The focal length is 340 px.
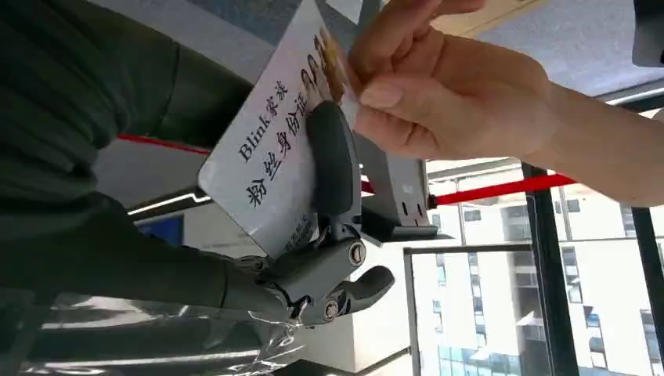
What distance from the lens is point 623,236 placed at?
2.629 m

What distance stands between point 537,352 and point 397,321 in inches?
49.17

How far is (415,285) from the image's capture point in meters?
3.690

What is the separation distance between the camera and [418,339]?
140.66 inches

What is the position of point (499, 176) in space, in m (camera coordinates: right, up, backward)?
(1.701, 0.141, -3.445)

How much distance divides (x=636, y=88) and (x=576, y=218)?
1.077 meters

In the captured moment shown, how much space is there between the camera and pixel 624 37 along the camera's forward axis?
6.194 feet

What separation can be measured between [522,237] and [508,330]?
0.877 metres

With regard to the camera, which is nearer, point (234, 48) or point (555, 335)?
point (234, 48)

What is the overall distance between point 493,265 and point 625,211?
113.7 cm

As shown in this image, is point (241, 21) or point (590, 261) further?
point (590, 261)

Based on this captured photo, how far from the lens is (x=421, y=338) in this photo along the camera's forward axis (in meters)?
3.566

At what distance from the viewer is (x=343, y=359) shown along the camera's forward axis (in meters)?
2.870

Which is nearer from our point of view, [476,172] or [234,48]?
[234,48]

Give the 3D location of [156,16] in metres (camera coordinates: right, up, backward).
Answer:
(-0.763, 0.755, -1.459)

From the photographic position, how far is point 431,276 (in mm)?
3593

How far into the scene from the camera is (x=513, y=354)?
3.106m

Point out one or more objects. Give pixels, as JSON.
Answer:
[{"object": "white card", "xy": [275, 150]}]
